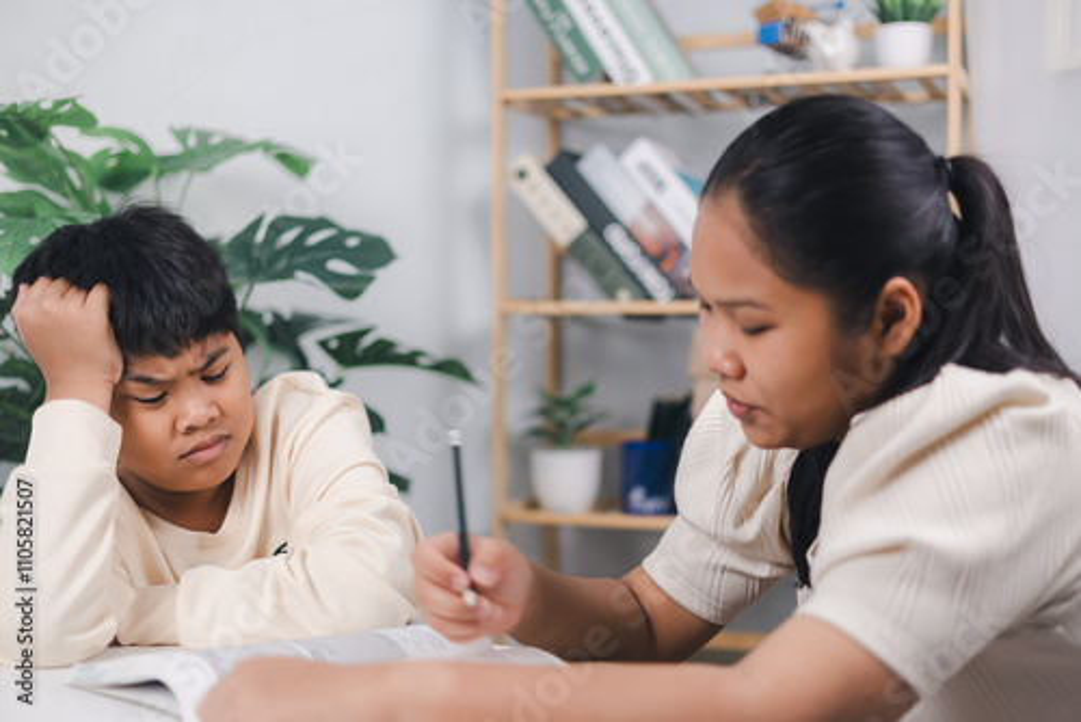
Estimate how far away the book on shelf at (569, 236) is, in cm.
216.0
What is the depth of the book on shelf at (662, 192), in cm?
211.9
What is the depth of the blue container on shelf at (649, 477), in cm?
220.1
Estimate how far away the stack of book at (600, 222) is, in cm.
213.5
